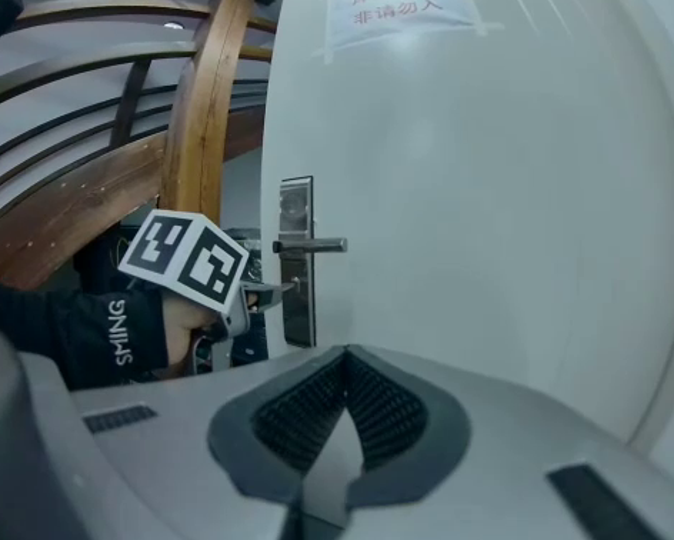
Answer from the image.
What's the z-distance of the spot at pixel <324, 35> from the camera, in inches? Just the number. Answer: 11.4
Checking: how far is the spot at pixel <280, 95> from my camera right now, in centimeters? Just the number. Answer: 34.8
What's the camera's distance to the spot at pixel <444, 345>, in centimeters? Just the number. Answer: 30.9
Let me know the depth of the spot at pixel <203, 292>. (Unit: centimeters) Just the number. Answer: 16.1
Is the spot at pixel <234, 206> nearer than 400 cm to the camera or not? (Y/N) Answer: Y.
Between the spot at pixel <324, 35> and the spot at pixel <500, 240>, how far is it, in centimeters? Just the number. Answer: 51.5
